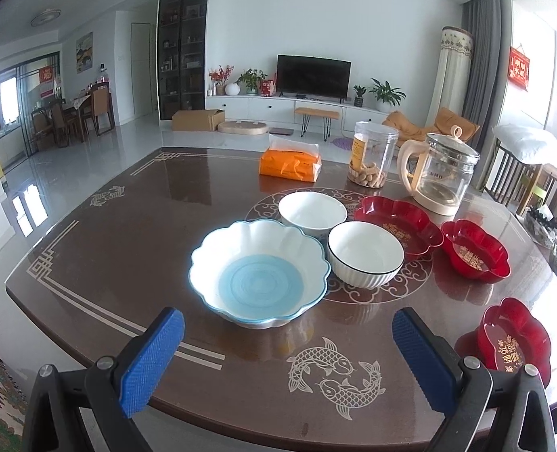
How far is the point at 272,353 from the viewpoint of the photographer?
26.0cm

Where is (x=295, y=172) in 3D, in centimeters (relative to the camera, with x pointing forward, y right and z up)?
(60.2, 4.2, 13.1)

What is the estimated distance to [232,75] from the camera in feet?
9.07

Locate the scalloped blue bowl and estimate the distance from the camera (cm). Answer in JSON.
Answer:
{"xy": [259, 275], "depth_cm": 34.4}

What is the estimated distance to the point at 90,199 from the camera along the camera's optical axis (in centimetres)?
52.3

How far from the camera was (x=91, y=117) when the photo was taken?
295.7 centimetres

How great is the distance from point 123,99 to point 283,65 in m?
2.95

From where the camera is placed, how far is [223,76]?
2.75 m

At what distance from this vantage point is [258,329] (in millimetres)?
285

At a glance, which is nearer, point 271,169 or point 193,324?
point 193,324

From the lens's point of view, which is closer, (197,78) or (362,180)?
(362,180)

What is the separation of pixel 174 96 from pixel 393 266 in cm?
363.5

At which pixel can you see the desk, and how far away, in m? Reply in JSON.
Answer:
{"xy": [122, 242], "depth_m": 0.398}

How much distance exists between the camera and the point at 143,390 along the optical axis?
0.06 metres

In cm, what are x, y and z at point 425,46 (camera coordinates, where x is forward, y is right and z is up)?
(199.4, 172.1, 219.1)

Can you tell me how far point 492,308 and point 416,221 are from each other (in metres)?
0.25

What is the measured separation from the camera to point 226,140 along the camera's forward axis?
8.329ft

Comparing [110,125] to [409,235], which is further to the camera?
[110,125]

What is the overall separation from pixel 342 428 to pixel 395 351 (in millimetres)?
121
